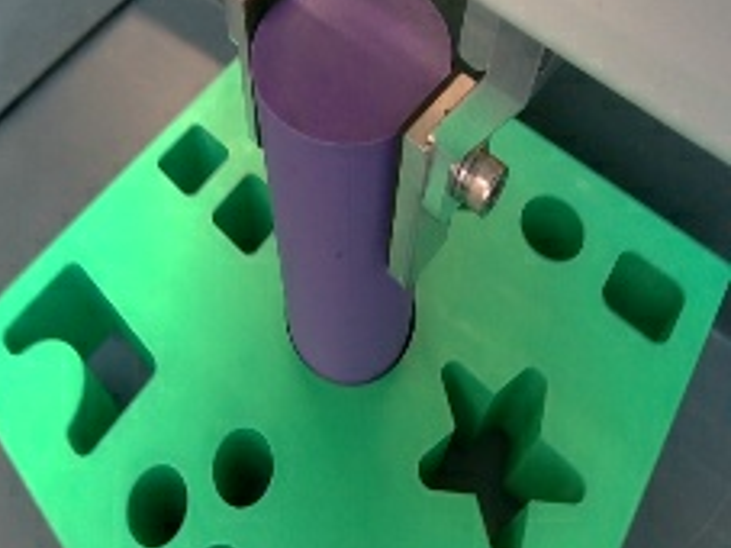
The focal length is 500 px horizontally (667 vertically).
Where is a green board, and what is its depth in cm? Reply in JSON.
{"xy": [214, 498], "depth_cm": 17.7}
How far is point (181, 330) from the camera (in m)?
0.204
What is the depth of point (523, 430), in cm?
20.9
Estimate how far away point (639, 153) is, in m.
0.236
